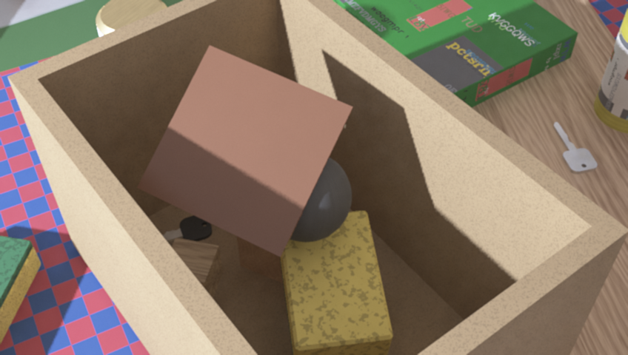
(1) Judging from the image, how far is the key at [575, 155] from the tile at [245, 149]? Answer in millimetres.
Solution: About 316 mm
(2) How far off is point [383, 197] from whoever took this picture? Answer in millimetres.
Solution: About 567 mm
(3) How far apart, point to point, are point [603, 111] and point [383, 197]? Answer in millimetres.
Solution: About 239 mm
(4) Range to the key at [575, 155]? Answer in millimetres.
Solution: About 658 mm
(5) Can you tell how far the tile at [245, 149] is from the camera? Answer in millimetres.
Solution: About 474 mm
